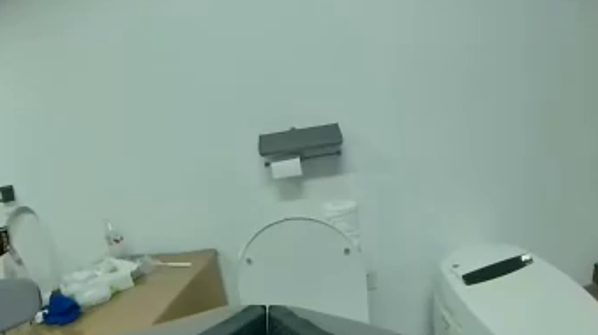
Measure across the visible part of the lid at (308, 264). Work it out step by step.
True size ~ 34.9 cm
Edges: (241, 255), (363, 273)
Size in pixels = sqrt((363 - 241)**2 + (273 - 255)**2) = 123 px
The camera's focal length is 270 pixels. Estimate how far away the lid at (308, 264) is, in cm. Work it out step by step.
Depth = focal length * true size / size in pixels = 270 * 34.9 / 123 = 76.6 cm
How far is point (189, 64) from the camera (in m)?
1.01
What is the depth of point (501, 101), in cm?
83.7
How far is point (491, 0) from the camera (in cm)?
78.8
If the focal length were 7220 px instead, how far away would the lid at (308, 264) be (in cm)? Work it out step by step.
Depth = focal length * true size / size in pixels = 7220 * 34.9 / 123 = 2048.6 cm
